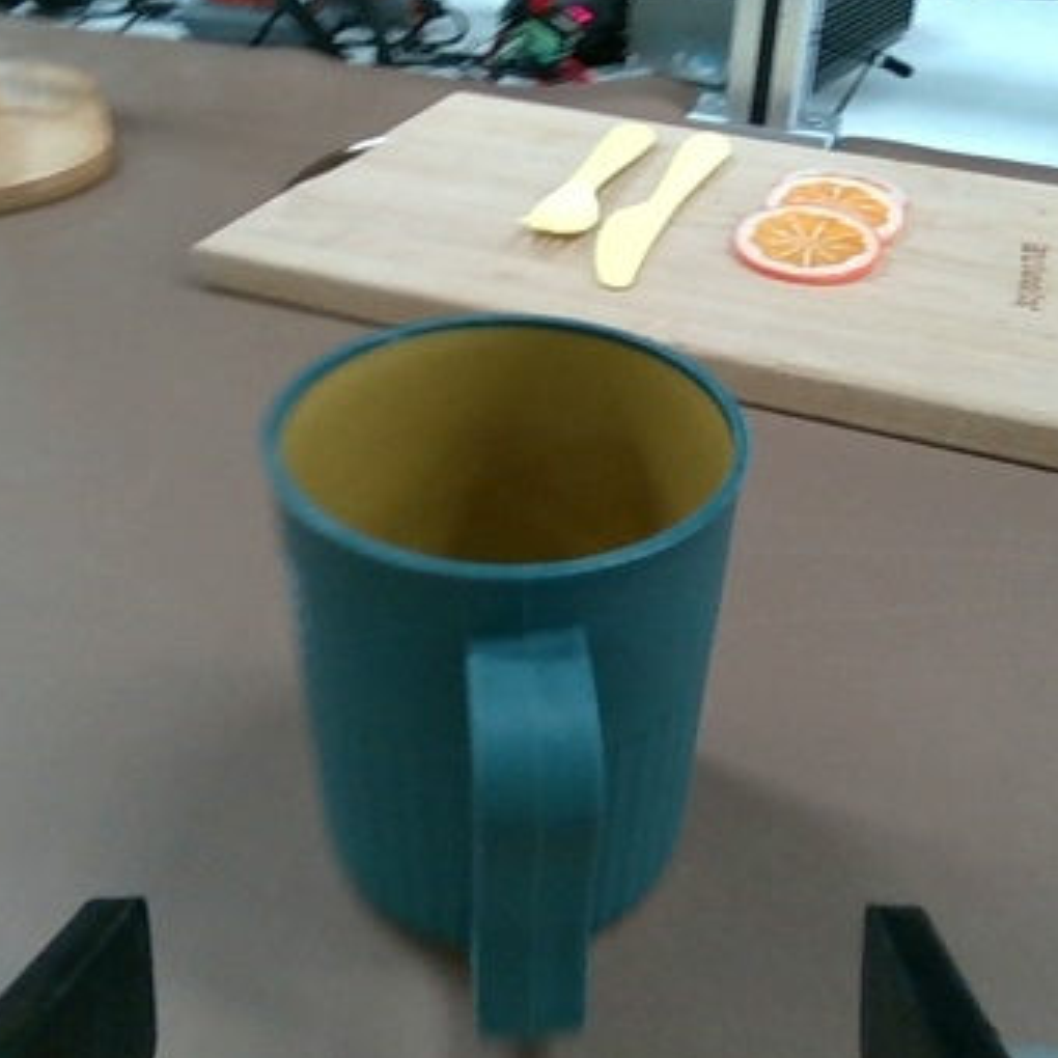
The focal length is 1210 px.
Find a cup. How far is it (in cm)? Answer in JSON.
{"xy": [505, 490], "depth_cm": 25.9}
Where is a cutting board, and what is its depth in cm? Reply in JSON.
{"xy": [956, 346], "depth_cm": 42.1}
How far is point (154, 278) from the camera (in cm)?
47.6
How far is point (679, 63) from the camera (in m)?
0.77
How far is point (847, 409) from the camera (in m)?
0.40
